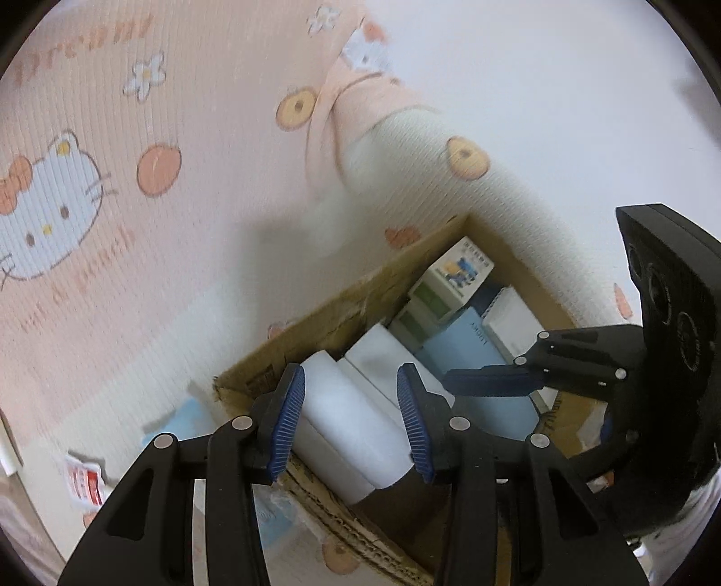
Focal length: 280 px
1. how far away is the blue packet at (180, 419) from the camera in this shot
Estimated at 0.257 m.
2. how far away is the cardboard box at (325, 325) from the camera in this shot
Estimated at 0.190 m.
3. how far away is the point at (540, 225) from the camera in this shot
Estimated at 0.256 m.
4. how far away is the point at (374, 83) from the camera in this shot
Estimated at 0.292 m.
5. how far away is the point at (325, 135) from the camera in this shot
Estimated at 0.351 m.
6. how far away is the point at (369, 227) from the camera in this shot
Estimated at 0.423 m.
